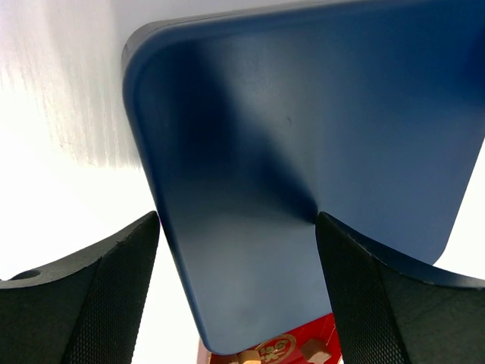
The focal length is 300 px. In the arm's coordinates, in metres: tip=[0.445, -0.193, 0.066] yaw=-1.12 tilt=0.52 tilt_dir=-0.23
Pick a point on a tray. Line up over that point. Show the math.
Tray: pixel (258, 189)
Spot straight below the gripper: (236, 220)
Error right in the picture ≈ 0.005 m
Error up in the picture ≈ 0.024 m
Picture right, in the arm's axes = (cos(yaw), sin(yaw)) = (cos(-1.12), sin(-1.12)) = (0.436, -0.900)
Picture up, in the arm's axes = (-sin(yaw), cos(yaw)) = (0.900, 0.436)
Move = error right * picture right + error up * picture up = 0.005 * (0.436, -0.900) + 0.024 * (0.900, 0.436) = (0.024, 0.006) m
New position = tip + move = (0.445, -0.193) + (0.024, 0.006) = (0.469, -0.187) m
Length of the move = sqrt(0.024^2 + 0.006^2) = 0.025 m
Lined up already (within 0.02 m)? 0.025 >= 0.02, so no
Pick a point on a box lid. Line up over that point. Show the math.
Box lid: pixel (303, 136)
Spot straight below the gripper: (236, 220)
Error right in the picture ≈ 0.024 m
Error up in the picture ≈ 0.046 m
Picture right, in the arm's axes = (cos(yaw), sin(yaw)) = (cos(-1.12), sin(-1.12)) = (0.436, -0.900)
Picture up, in the arm's axes = (-sin(yaw), cos(yaw)) = (0.900, 0.436)
Move = error right * picture right + error up * picture up = 0.024 * (0.436, -0.900) + 0.046 * (0.900, 0.436) = (0.052, -0.002) m
New position = tip + move = (0.445, -0.193) + (0.052, -0.002) = (0.497, -0.195) m
Length of the move = sqrt(0.052^2 + (-0.002)^2) = 0.052 m
Lined up already (within 0.02 m)? 0.052 >= 0.02, so no
